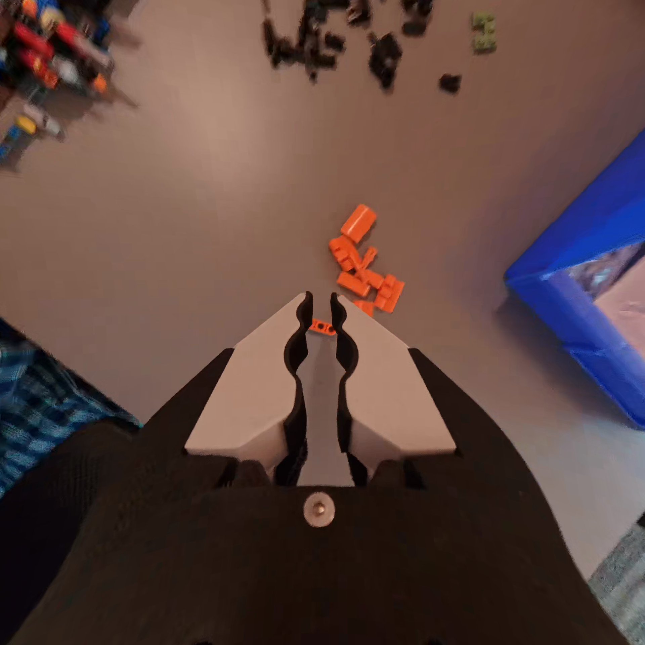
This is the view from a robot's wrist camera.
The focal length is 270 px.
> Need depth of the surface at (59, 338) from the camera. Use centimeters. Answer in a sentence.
From where the picture was taken, the surface at (59, 338) is about 18.3cm away.
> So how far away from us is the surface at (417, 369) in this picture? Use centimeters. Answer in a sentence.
The distance from the camera to the surface at (417, 369) comes out to 8.7cm.
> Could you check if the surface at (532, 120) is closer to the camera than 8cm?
No
